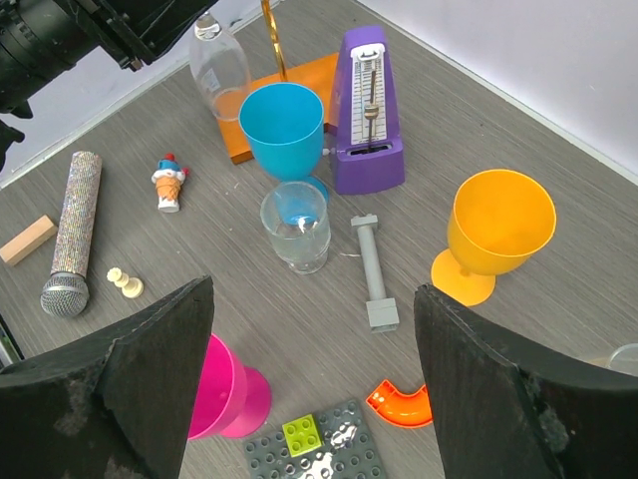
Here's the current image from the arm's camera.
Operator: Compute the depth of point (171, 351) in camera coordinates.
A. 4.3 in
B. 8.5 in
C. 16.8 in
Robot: A.
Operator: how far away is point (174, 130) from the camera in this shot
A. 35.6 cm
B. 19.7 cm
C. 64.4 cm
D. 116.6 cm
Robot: C.
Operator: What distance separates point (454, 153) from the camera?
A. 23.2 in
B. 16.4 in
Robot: A.
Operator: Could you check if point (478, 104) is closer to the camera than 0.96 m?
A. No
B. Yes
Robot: B.
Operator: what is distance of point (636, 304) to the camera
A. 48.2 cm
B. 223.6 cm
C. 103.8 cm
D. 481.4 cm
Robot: A.
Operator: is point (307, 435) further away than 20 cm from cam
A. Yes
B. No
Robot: A.
